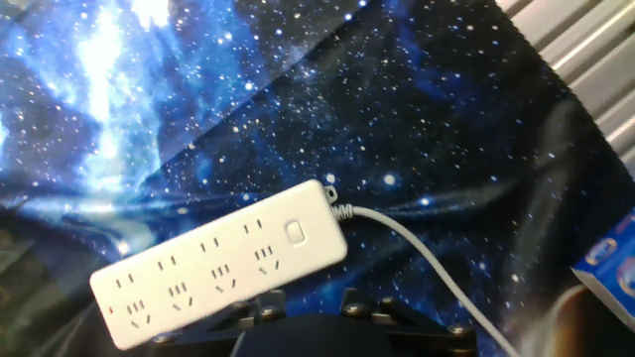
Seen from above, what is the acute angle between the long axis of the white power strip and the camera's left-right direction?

~23 degrees

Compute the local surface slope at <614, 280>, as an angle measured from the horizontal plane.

~12 degrees

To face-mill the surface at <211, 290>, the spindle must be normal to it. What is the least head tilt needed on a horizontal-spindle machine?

~88 degrees

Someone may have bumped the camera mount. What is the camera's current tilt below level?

~85 degrees

